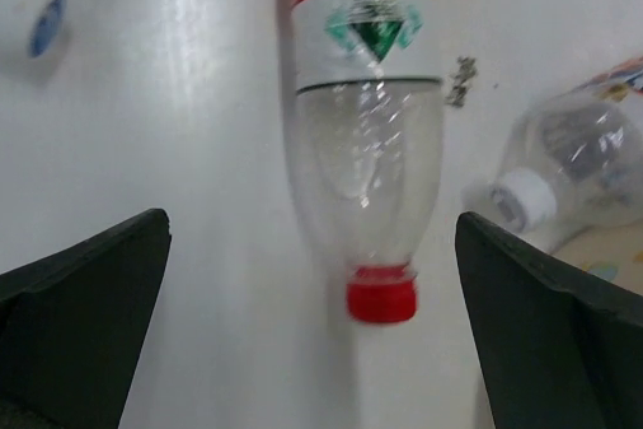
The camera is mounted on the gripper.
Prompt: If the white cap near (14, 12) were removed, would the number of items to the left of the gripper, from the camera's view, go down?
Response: yes

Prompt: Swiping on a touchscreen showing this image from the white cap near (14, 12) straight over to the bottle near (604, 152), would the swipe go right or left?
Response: right

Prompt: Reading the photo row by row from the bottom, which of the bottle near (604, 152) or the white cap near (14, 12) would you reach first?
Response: the bottle

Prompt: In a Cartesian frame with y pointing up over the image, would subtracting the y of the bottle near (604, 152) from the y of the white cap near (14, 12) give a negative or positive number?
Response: positive

